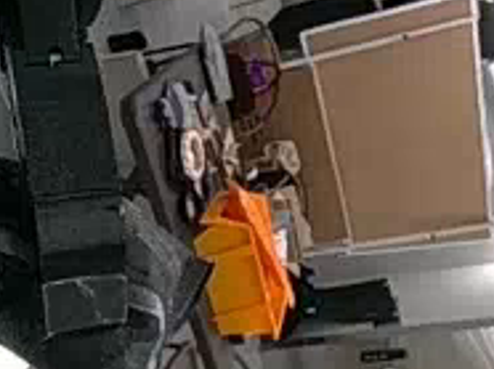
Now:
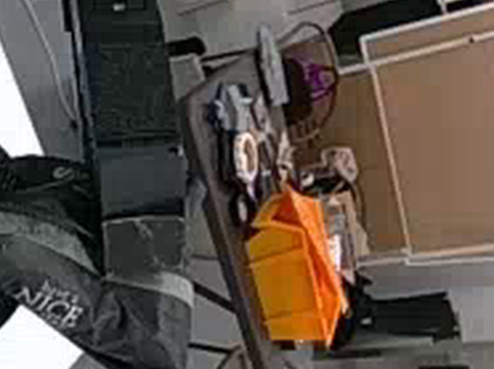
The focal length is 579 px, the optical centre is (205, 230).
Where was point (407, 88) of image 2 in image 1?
[346, 84]
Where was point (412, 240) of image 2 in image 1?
[353, 230]
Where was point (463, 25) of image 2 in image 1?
[396, 22]
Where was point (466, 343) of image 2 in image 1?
[404, 328]
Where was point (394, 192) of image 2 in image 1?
[335, 184]
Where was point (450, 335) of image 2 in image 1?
[389, 320]
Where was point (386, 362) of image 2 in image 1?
[330, 349]
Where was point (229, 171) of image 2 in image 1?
[177, 169]
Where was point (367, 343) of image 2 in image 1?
[312, 332]
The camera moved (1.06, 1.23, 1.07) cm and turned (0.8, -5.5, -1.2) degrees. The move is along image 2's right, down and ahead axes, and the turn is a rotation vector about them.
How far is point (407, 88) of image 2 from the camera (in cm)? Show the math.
Match in image 1: (346, 84)
Lens distortion: small
Without the rotation = (346, 84) rotated by (-0.8, 5.5, 1.2) degrees = (409, 92)
Disparity in y = 92 − 88 = 4 px, too small to triangulate
Depth by eye ≈ 317.8 cm
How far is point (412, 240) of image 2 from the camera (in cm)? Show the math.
Match in image 1: (353, 230)
Lens distortion: small
Without the rotation = (353, 230) rotated by (-0.8, 5.5, 1.2) degrees = (414, 242)
Disparity in x = 414 − 412 = 2 px, too small to triangulate
Depth by eye ≈ 346.5 cm
